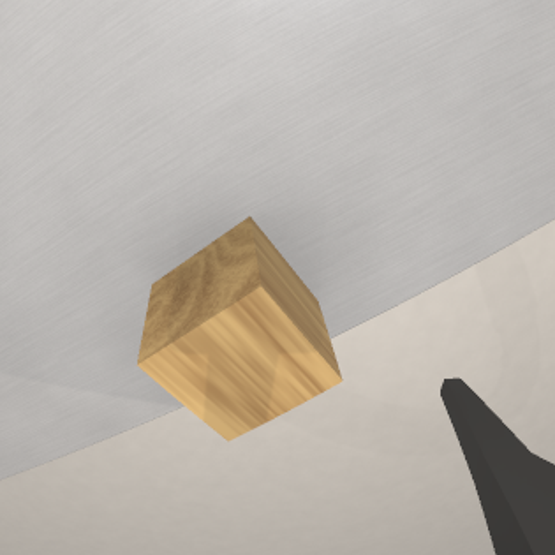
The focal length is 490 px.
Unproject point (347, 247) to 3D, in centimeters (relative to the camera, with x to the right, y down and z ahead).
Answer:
(2.0, -0.8, 13.6)

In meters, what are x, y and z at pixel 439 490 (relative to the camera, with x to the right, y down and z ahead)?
(0.665, 0.851, 1.787)

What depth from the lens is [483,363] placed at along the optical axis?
1.424 m

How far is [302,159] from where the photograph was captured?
121mm

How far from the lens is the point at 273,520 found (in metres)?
1.757

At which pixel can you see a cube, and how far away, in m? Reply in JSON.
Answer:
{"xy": [236, 333], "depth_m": 0.104}

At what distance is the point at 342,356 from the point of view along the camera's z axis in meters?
1.333

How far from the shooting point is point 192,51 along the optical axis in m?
0.104

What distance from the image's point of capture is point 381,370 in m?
1.380

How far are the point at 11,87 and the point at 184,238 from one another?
0.198ft

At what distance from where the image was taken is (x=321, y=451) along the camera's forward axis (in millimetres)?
1548

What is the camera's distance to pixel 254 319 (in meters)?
0.103
